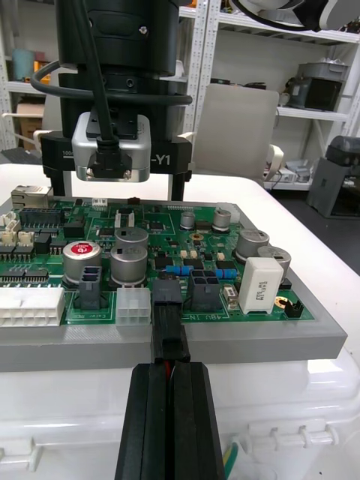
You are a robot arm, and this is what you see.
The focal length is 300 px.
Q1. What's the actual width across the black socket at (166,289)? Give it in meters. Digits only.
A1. 0.012

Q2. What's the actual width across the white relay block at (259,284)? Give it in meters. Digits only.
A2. 0.016

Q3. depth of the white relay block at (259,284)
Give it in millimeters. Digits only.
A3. 123

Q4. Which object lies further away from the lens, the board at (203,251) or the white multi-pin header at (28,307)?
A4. board

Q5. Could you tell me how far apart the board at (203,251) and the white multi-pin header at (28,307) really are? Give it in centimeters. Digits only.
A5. 10.0

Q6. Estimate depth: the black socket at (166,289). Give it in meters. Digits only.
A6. 0.123

